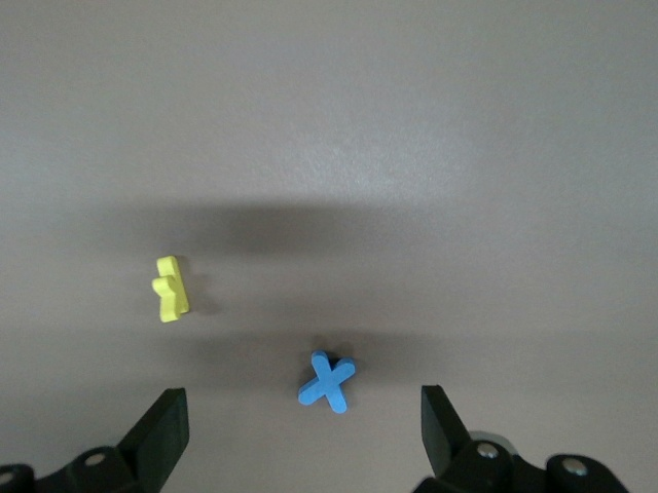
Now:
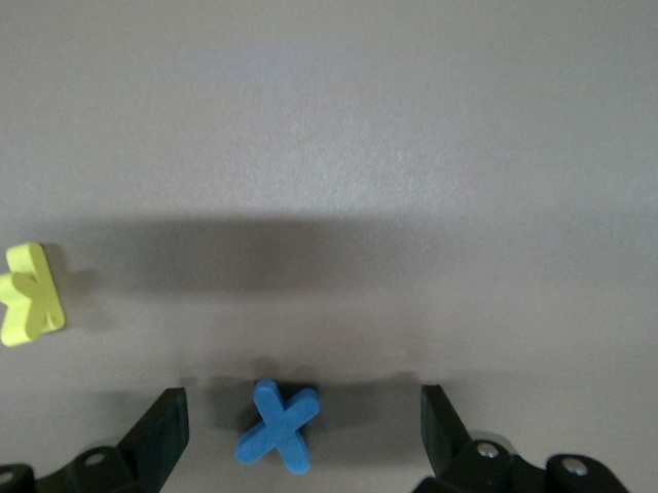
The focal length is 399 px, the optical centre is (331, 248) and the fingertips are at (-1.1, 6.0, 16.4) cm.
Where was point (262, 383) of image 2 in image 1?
[317, 353]
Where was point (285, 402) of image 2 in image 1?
[332, 365]
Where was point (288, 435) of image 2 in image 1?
[333, 387]
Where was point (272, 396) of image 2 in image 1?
[324, 362]
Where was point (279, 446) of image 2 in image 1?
[327, 394]
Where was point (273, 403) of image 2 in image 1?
[325, 366]
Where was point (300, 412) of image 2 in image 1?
[342, 372]
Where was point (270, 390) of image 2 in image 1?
[323, 357]
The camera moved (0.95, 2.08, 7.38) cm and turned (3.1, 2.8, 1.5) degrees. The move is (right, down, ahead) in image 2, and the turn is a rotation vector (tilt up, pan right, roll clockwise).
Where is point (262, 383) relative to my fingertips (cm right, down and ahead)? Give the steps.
In image 1: (317, 353)
Lens distortion: small
With the camera's turn undone = (317, 353) rotated by (-3.1, -2.8, -1.5) degrees = (300, 377)
Shift in x = 300 - 262 = 38 px
Pixels from centre = 300 - 331 = -31 px
Depth = (focal length * move right - pixels from centre * move ahead) / shift = (399 * 0.95 - (-31) * 7.38) / 38 = (379.05 - (-228.78)) / 38 = 607.83 / 38 = 16.0 cm
Right of the camera = (x - centre x) * depth / focal length = (262 - 331) * 16.0 / 399 = -2.8 cm
Down from the camera = (y - centre y) * depth / focal length = (383 - 248) * 16.0 / 399 = 5.4 cm
Offset = (right, down, depth) - fingertips = (-2.8, 5.4, 16.0) - (-1.1, 6.0, 16.4) = (-1.7, -0.6, -0.4) cm
Between the fingers? yes
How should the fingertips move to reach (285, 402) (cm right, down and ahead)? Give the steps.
In image 1: (332, 365)
Lens distortion: small
With the camera's turn undone = (332, 365) rotated by (-3.1, -2.8, -1.5) degrees = (316, 389)
Shift in x = 316 - 285 = 31 px
Pixels from centre = 316 - 331 = -15 px
Depth = (focal length * move right - pixels from centre * move ahead) / shift = (399 * 0.95 - (-15) * 7.38) / 31 = (379.05 - (-110.7)) / 31 = 489.75 / 31 = 15.8 cm
Right of the camera = (x - centre x) * depth / focal length = (285 - 331) * 15.8 / 399 = -1.8 cm
Down from the camera = (y - centre y) * depth / focal length = (402 - 248) * 15.8 / 399 = 6.1 cm
Offset = (right, down, depth) - fingertips = (-1.8, 6.1, 15.8) - (-1.1, 6.0, 16.4) = (-0.7, 0.1, -0.6) cm
Between the fingers? yes
